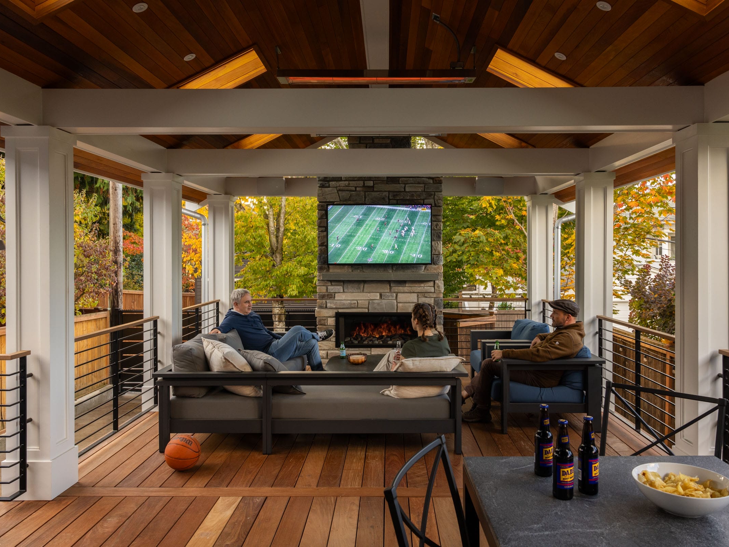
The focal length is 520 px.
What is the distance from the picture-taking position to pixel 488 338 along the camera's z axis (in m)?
6.34

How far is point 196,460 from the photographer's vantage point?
3608 millimetres

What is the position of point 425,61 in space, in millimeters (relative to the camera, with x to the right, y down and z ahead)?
(562, -1950, 4810)

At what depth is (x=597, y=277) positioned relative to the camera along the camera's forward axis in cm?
549

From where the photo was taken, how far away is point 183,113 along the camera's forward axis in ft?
11.5

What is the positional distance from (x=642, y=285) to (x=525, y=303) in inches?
89.6

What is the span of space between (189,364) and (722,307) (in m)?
3.71

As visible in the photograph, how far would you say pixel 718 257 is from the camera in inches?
134

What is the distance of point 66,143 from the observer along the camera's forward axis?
350cm

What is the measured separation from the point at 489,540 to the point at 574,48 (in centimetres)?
317

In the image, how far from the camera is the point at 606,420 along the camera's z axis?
8.15ft

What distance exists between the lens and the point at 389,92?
139 inches

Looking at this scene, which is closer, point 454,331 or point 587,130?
point 587,130

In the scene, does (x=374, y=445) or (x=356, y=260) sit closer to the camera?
(x=374, y=445)

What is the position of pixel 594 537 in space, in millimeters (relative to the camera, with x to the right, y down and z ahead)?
(619, 710, 1401)

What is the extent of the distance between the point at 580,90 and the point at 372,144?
12.9 feet

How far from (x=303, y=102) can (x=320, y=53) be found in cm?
119

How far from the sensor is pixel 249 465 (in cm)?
372

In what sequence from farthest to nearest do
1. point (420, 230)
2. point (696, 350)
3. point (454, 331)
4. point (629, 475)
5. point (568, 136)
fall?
point (454, 331)
point (420, 230)
point (568, 136)
point (696, 350)
point (629, 475)

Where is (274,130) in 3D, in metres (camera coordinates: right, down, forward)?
(-0.62, -0.98, 3.57)

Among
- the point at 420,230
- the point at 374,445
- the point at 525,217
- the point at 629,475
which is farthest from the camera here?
the point at 525,217

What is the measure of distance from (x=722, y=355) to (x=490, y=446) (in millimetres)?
1716

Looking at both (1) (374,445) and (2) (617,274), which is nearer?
(1) (374,445)
